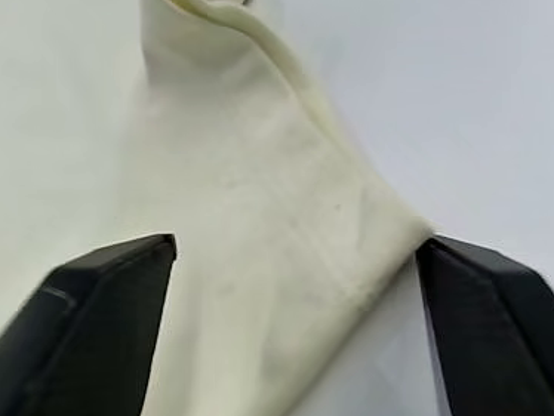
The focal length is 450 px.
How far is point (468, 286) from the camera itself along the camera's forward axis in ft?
0.240

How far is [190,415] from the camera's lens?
4.25 inches

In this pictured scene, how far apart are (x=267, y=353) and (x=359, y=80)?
0.270ft

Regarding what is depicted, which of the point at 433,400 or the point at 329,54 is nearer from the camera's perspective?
the point at 433,400

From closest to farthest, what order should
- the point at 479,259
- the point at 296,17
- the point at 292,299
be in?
the point at 479,259 → the point at 292,299 → the point at 296,17

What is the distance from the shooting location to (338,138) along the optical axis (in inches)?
4.63

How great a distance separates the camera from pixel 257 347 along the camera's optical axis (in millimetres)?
108

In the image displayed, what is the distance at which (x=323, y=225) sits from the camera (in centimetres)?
10.7

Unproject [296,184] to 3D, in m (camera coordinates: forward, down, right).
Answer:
(0.116, -0.006, 0.005)

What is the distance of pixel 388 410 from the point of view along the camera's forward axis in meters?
0.092

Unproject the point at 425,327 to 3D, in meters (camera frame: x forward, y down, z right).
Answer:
(0.096, 0.026, 0.032)

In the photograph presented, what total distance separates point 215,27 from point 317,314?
0.094 metres

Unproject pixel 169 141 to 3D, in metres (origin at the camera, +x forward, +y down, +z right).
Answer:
(0.150, -0.022, -0.035)

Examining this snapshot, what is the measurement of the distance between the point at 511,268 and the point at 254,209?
0.222 ft

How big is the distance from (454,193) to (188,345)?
77 millimetres

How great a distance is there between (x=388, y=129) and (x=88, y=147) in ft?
0.364

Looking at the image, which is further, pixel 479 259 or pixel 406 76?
pixel 406 76

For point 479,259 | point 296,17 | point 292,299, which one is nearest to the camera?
point 479,259

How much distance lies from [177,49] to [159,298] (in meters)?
0.092

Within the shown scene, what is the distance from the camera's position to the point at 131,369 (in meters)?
0.084

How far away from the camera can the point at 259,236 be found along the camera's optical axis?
0.116 metres

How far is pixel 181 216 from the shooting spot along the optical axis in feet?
0.440
